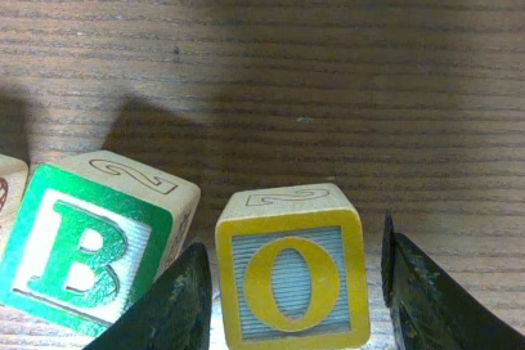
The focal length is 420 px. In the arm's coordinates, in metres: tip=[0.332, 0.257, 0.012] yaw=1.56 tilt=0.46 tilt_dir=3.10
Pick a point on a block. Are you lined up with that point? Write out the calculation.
Block: at (288, 228)
Where the gripper would land: (288, 278)
Error right in the picture ≈ 0.000 m
Error up in the picture ≈ 0.014 m
Picture right, in the arm's axes = (cos(yaw), sin(yaw)) = (cos(1.56), sin(1.56)) = (0.011, 1.000)
Picture up, in the arm's axes = (-sin(yaw), cos(yaw)) = (-1.000, 0.011)
Move = error right * picture right + error up * picture up = 0.000 * (0.011, 1.000) + 0.014 * (-1.000, 0.011) = (-0.014, 0.000) m
Target = tip + move = (0.332, 0.257) + (-0.014, 0.000) = (0.318, 0.257) m
Distance to move = sqrt((-0.014)^2 + 0.000^2) = 0.014 m
Lined up (within 0.02 m)? 0.014 < 0.02, so yes
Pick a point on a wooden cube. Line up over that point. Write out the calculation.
Wooden cube: at (106, 212)
Where the gripper would land: (288, 278)
Error right in the picture ≈ -0.037 m
Error up in the picture ≈ 0.017 m
Picture right, in the arm's axes = (cos(yaw), sin(yaw)) = (cos(1.56), sin(1.56)) = (0.011, 1.000)
Picture up, in the arm's axes = (-sin(yaw), cos(yaw)) = (-1.000, 0.011)
Move = error right * picture right + error up * picture up = -0.037 * (0.011, 1.000) + 0.017 * (-1.000, 0.011) = (-0.017, -0.037) m
Target = tip + move = (0.332, 0.257) + (-0.017, -0.037) = (0.315, 0.220) m
Distance to move = sqrt((-0.017)^2 + (-0.037)^2) = 0.041 m
Already lined up (within 0.02 m)? 0.041 >= 0.02, so no
